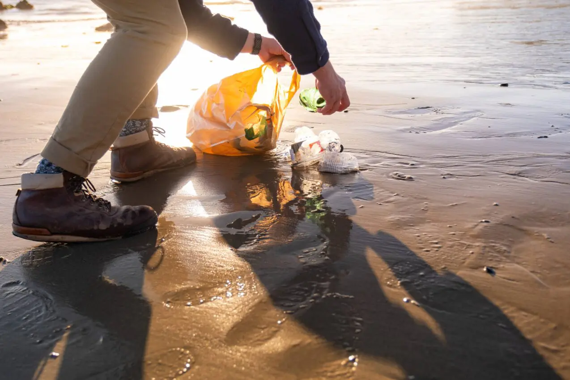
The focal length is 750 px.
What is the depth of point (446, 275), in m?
1.34
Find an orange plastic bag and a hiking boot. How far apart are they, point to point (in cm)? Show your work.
Orange plastic bag: at (242, 113), depth ~ 198.6 cm
Hiking boot: at (72, 211), depth ~ 149.4 cm
Gap in the image plane ~ 39.5 cm
Depth gap = 198.6 - 149.4 = 49.2 cm
Total distance = sqrt(gap in the image plane**2 + depth gap**2) = sqrt(39.5**2 + 49.2**2) = 63.1 cm
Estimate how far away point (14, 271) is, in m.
1.41
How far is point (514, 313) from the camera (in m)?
1.26
